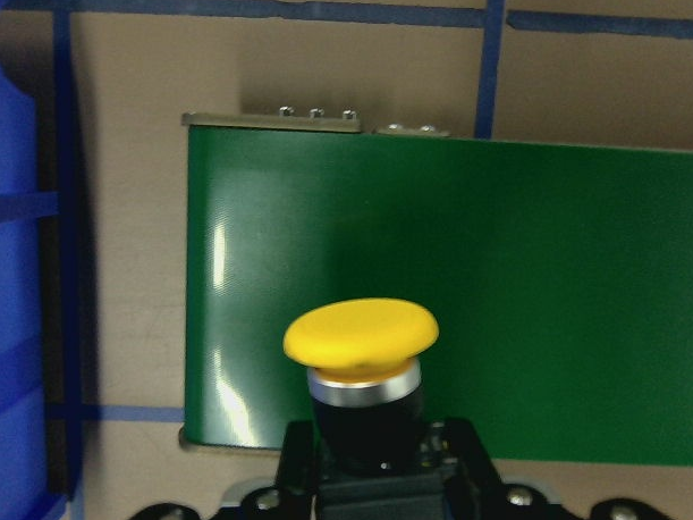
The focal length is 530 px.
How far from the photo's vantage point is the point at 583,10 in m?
0.290

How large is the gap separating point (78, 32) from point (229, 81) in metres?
0.088

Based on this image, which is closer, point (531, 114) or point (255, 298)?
point (255, 298)

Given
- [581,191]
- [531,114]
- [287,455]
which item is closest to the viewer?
[287,455]

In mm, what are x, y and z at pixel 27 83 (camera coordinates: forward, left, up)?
(298, 181, 100)

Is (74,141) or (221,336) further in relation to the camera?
(74,141)

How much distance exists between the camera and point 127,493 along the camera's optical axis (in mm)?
339

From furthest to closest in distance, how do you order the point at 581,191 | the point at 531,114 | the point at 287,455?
the point at 531,114
the point at 581,191
the point at 287,455

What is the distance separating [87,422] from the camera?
33.1 cm

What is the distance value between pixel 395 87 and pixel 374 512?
0.235 metres

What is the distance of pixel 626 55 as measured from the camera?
0.294m

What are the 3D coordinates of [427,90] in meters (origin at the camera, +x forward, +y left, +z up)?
(0.297, -0.045, 0.096)

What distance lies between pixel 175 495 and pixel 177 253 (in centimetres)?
15.9

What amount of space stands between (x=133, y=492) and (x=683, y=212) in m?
0.353

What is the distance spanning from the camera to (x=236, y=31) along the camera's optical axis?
29.2 cm

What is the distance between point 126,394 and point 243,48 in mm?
220

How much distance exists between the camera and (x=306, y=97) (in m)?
0.298

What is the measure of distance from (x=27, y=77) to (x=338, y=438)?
284mm

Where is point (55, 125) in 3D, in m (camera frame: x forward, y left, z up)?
(0.301, 0.167, 0.077)

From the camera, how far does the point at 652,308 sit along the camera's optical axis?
24.7 centimetres

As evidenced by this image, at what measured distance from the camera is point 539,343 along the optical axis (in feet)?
0.818

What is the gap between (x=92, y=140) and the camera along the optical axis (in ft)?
0.993

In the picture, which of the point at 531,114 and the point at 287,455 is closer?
the point at 287,455
